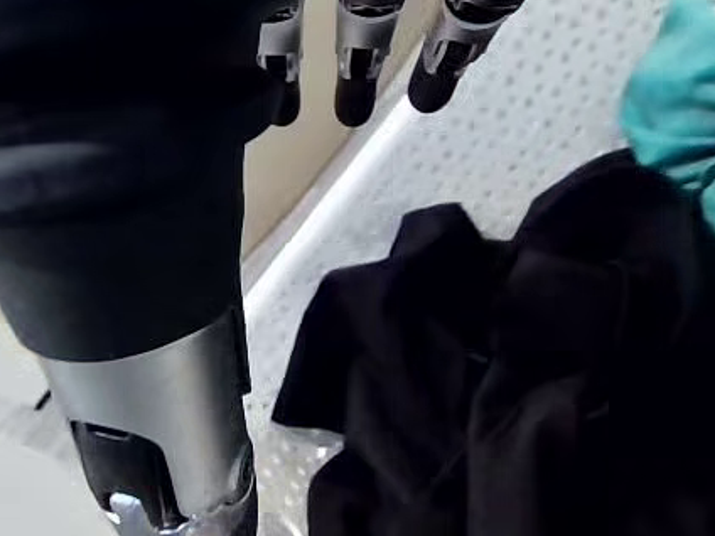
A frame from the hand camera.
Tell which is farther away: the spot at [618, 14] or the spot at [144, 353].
It would be the spot at [618, 14].
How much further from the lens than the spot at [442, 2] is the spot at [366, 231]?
The spot at [366, 231] is 11.7 cm farther back.
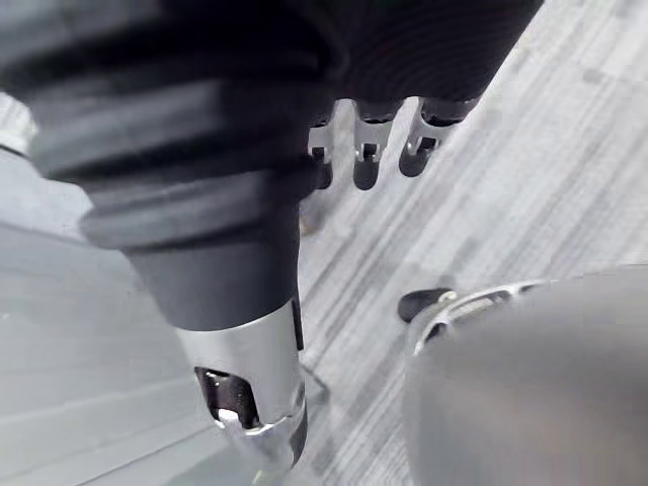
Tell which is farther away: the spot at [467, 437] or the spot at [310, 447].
It would be the spot at [310, 447].
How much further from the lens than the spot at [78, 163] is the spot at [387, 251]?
The spot at [387, 251] is 54.6 cm farther back.
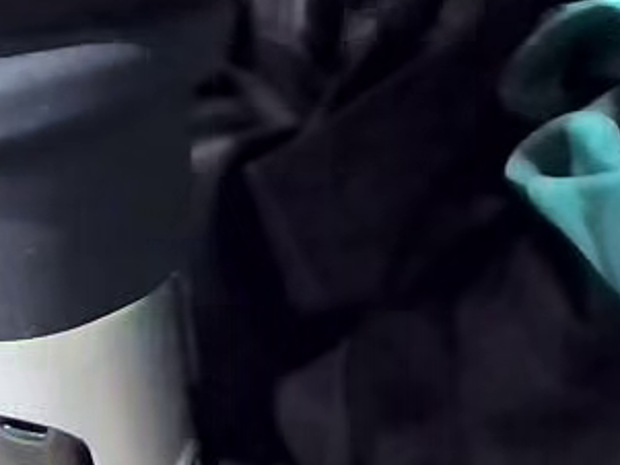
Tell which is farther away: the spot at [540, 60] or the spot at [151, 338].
It would be the spot at [540, 60].
